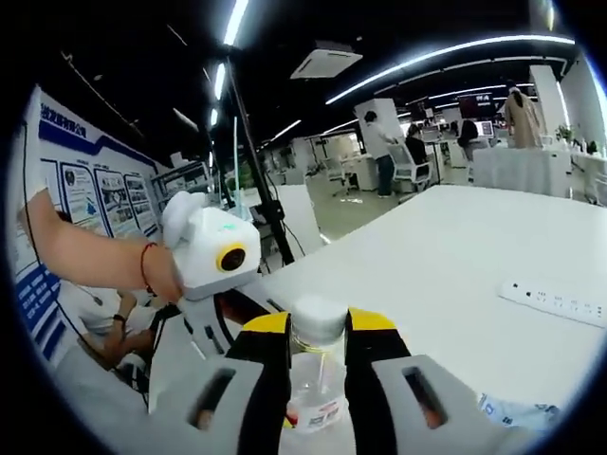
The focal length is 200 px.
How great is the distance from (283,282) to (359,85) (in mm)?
4850

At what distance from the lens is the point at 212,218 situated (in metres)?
0.132

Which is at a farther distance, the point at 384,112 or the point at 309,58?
the point at 384,112

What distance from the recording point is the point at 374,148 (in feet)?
10.930

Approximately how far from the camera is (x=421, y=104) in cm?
251.7

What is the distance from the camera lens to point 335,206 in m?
3.954

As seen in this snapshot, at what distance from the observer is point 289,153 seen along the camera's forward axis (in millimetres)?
5161

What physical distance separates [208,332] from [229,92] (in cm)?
61.4

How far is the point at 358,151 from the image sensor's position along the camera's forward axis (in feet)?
15.895

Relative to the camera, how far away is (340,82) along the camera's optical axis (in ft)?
12.644

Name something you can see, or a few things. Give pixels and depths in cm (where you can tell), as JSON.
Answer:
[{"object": "white cap", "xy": [318, 315], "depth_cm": 10.1}, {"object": "bottle", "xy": [318, 398]}, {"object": "blue-printed packet", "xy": [518, 414]}]

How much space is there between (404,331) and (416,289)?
3.72 inches

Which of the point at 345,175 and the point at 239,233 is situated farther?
the point at 345,175

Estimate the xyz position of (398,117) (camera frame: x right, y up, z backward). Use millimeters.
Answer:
(2256, 2775, -4500)

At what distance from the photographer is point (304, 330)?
10.2 centimetres

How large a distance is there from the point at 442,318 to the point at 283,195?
182.4cm

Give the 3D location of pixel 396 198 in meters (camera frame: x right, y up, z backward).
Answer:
(1.449, 0.390, -3.301)

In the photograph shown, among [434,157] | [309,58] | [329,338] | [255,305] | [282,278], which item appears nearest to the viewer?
[329,338]
